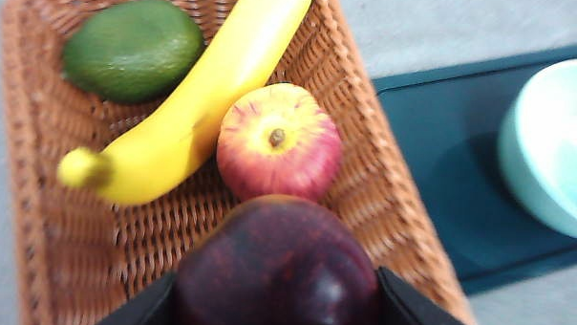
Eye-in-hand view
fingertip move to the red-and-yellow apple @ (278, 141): left: 1 mm, up: 9 mm and forward: 113 mm
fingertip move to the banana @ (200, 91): left: 47 mm, up: 29 mm and forward: 150 mm
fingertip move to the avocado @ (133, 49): left: 86 mm, up: 52 mm and forward: 159 mm
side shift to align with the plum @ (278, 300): left: 1 mm
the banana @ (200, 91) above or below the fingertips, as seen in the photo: above
